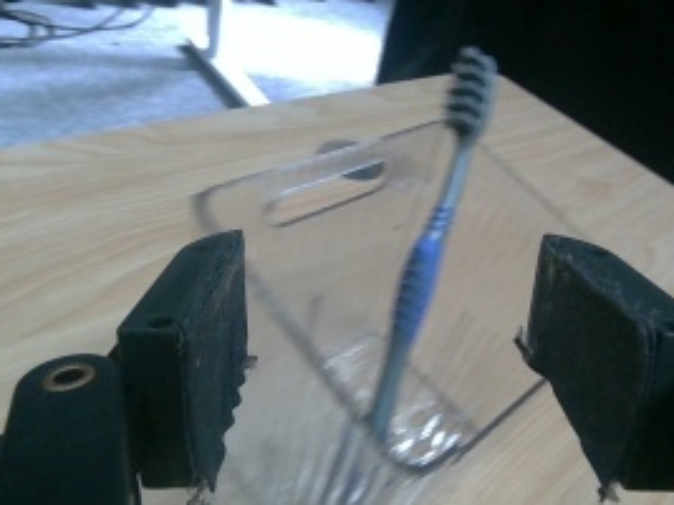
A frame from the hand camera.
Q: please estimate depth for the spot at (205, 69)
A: around 1.70 meters
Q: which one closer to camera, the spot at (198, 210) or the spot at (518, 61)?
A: the spot at (198, 210)
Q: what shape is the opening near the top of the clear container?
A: a long slot with rounded ends
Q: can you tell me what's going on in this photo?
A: a toothbrush is leaning in a clear plastic container on a light wooden table, with dark gripper jaws on either side.
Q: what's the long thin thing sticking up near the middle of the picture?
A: a blue and grey toothbrush
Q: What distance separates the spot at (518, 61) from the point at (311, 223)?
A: around 1.42 meters
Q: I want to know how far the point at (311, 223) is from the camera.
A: around 0.19 meters
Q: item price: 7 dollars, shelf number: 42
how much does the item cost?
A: the item costs 7 dollars.
